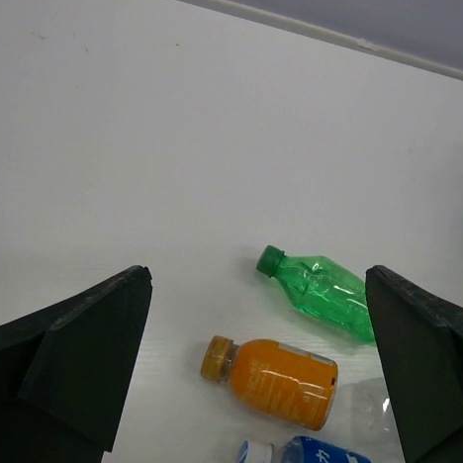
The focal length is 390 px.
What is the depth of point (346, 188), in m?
0.516
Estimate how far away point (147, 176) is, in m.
0.433
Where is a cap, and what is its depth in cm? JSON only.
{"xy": [267, 264], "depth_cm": 39.8}
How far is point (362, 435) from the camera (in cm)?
39.0
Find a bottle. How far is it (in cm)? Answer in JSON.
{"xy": [283, 381], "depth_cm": 32.4}
